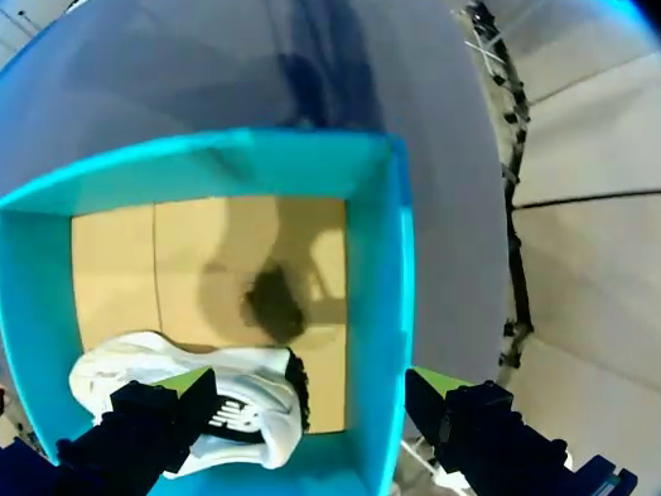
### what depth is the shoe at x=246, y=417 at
It's 21.2 cm away.

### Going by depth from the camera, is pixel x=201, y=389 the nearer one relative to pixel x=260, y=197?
Yes

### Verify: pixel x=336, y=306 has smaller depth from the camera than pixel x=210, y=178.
No

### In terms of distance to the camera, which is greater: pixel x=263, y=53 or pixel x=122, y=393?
Pixel x=263, y=53.

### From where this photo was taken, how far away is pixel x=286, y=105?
It's about 27.8 cm away.

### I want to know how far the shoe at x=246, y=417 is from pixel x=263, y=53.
Best guess: 42.5 cm.

